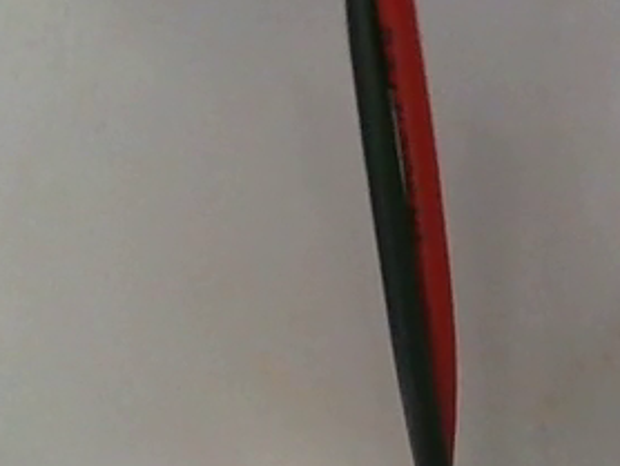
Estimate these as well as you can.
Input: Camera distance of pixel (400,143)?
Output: Roughly 7.9 centimetres.
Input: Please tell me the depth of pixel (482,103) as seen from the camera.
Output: Depth: 9.8 centimetres.
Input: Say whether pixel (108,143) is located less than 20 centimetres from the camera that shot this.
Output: Yes.
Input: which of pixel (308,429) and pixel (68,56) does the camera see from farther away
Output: It would be pixel (68,56).
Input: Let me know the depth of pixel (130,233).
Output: Looks like 11.3 centimetres.
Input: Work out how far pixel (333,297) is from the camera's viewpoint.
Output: It's about 10.2 centimetres away.
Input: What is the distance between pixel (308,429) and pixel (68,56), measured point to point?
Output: Roughly 5.8 centimetres.
